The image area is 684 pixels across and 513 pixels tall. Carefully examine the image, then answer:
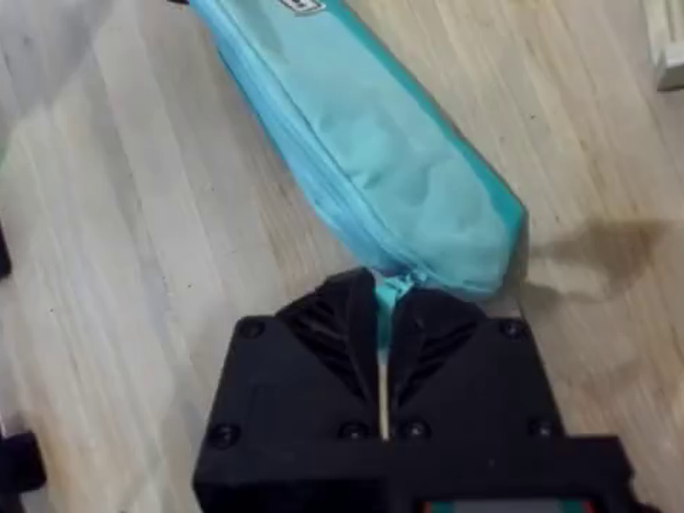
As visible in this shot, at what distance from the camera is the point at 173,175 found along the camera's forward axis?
0.372 metres

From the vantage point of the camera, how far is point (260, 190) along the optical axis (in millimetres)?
341

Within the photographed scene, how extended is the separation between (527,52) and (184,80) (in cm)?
22.7

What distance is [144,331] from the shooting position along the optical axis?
39.1 centimetres

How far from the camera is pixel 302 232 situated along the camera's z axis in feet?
1.080

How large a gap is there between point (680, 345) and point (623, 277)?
0.041m

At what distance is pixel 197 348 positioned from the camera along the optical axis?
1.216 ft

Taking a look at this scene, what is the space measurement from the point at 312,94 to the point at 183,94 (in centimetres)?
16.7

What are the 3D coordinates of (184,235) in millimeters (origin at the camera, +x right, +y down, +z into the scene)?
(-109, -14, 370)

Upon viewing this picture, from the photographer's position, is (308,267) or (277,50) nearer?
(277,50)

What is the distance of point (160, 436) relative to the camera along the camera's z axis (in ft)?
1.281

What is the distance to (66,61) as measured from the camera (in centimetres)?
41.1

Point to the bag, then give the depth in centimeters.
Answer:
[359, 130], 23.3 centimeters

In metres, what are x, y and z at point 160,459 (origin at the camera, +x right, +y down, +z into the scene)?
(-0.132, 0.148, 0.392)

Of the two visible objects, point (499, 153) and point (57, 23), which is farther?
point (57, 23)

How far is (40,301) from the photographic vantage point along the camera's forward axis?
1.432 feet

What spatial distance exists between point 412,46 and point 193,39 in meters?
0.158

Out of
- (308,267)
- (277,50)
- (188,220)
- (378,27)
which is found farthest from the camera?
(188,220)
